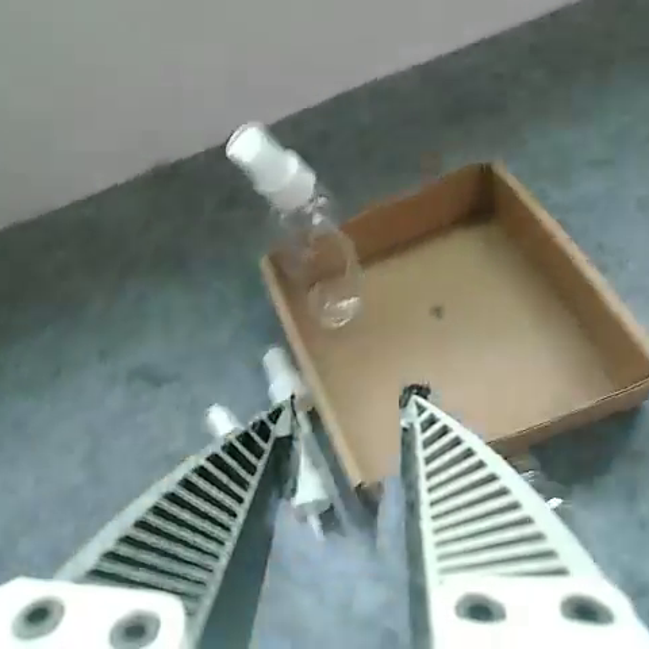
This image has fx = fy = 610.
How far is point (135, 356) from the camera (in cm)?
39.0
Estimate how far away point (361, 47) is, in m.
0.450
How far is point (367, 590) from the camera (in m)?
0.290
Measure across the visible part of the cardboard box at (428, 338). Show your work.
True span ≈ 15.3 cm
Endpoints: (311, 389), (594, 267)
Span in the image = sqrt((594 - 311)^2 + (389 - 267)^2) = 308 px
